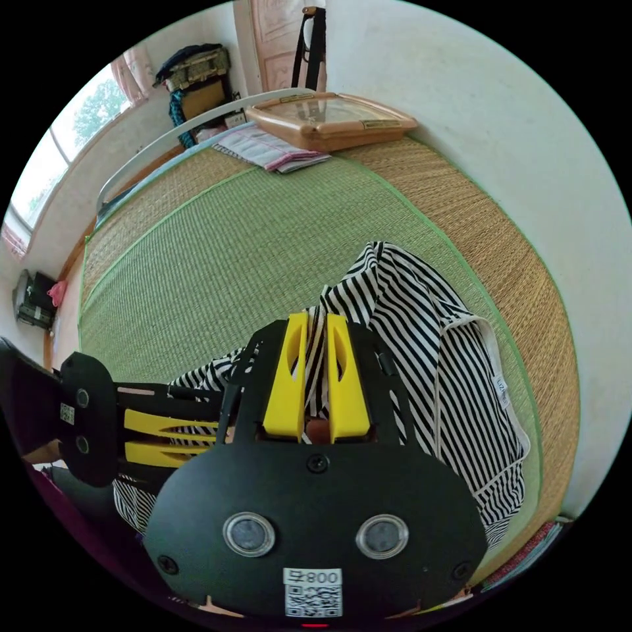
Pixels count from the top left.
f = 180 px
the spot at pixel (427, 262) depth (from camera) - 9.8 inches
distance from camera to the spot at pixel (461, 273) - 9.6 inches
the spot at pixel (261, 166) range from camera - 11.7 inches
